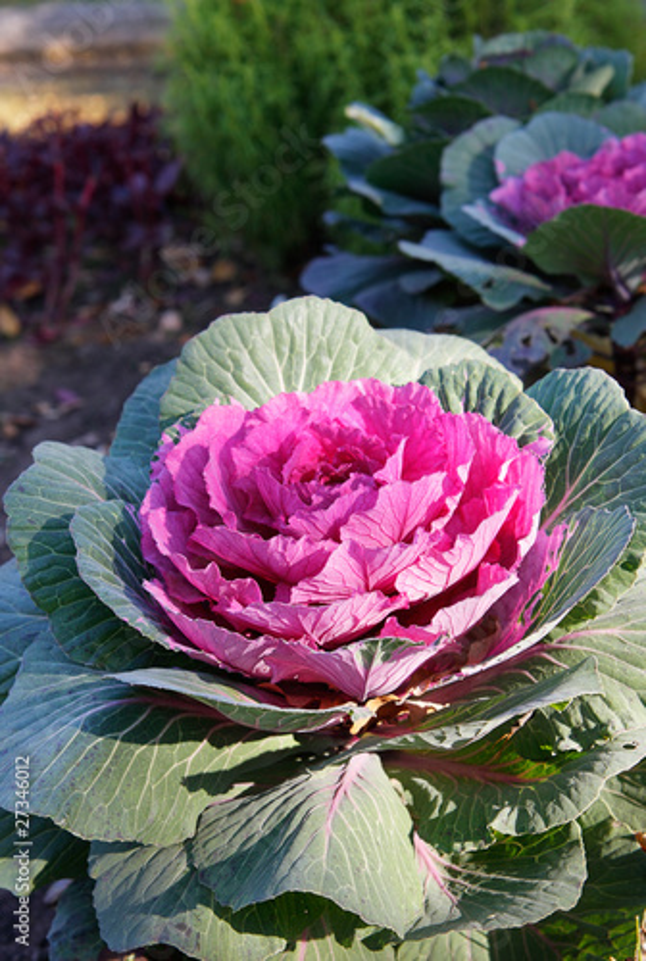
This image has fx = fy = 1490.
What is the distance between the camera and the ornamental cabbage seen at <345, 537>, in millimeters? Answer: 700
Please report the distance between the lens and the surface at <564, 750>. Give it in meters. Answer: 0.738
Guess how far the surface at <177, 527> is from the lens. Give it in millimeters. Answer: 740
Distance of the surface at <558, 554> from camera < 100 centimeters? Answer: yes
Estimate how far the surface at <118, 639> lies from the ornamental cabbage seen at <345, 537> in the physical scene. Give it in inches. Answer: 5.8
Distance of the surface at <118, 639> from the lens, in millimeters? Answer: 770
